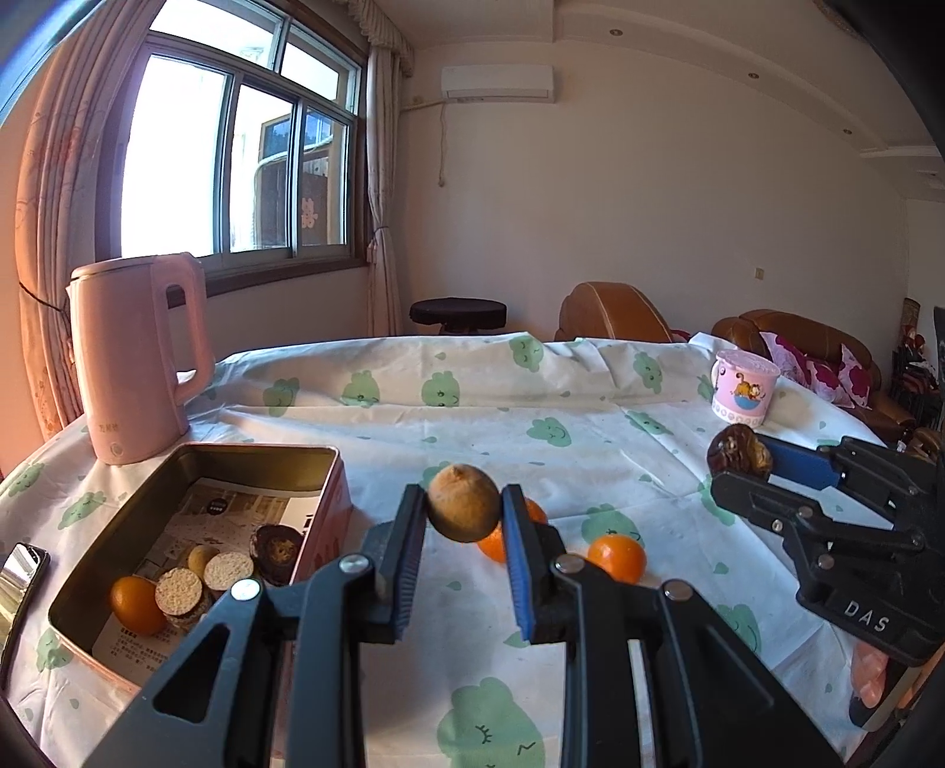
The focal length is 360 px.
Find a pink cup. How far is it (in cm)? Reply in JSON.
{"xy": [743, 377], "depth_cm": 35.6}
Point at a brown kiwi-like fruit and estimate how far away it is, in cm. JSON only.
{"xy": [464, 497], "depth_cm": 10.9}
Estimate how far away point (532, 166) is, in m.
2.058
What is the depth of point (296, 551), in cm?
17.7
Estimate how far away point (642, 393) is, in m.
0.435
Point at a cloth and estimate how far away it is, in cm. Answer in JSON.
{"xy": [608, 446], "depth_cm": 33.1}
